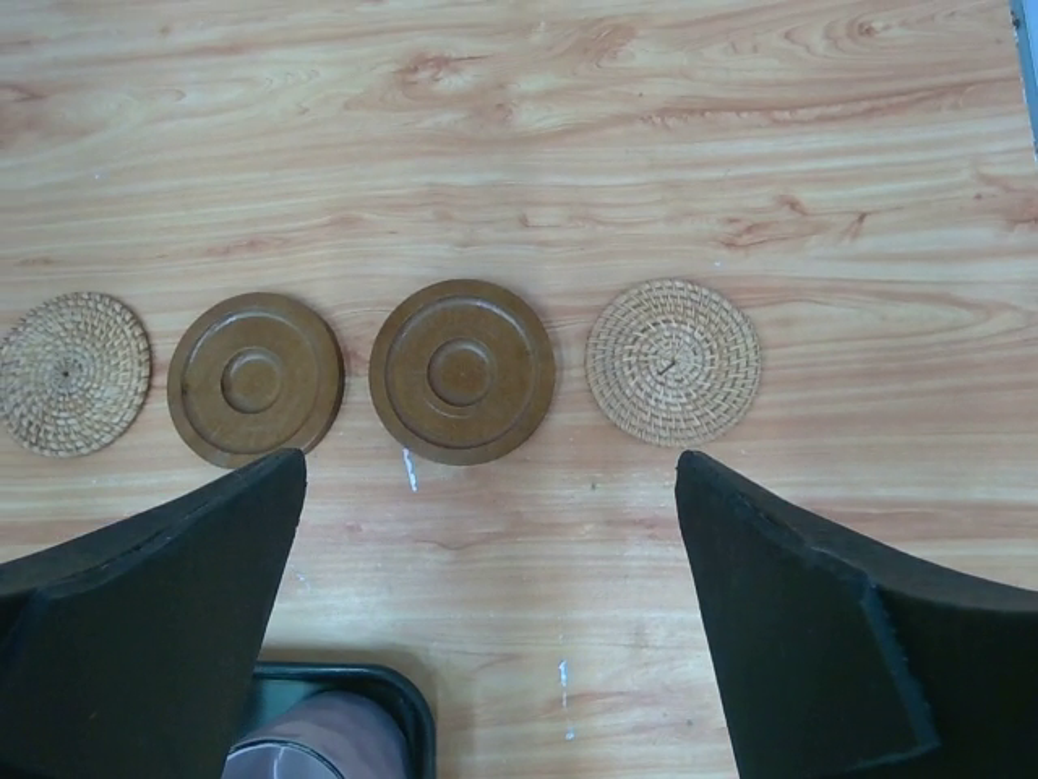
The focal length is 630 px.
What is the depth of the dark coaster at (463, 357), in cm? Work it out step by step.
Actual size ~ 10.9 cm
Opposite edges: (462, 279), (462, 464)
Size in the image = 464 - 279 = 185 px
Depth = focal length * actual size / size in the image = 630 * 10.9 / 185 = 37.1 cm
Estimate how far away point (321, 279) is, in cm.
39.6
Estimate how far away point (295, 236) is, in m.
0.402
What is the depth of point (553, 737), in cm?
34.1
